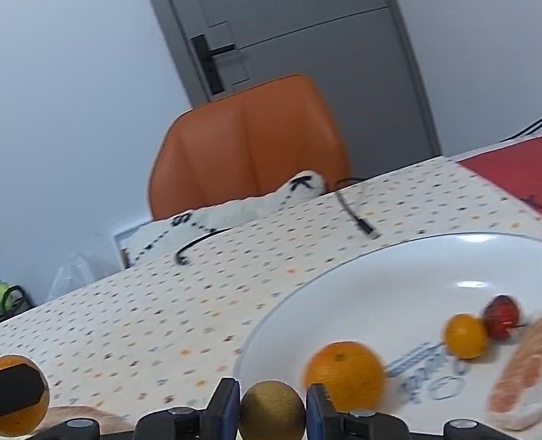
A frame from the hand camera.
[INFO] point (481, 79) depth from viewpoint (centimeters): 130.0
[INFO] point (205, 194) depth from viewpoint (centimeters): 107.3
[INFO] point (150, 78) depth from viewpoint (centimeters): 171.4
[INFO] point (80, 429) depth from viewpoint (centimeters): 8.1
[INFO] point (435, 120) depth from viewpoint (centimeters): 179.2
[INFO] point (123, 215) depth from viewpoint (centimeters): 185.4
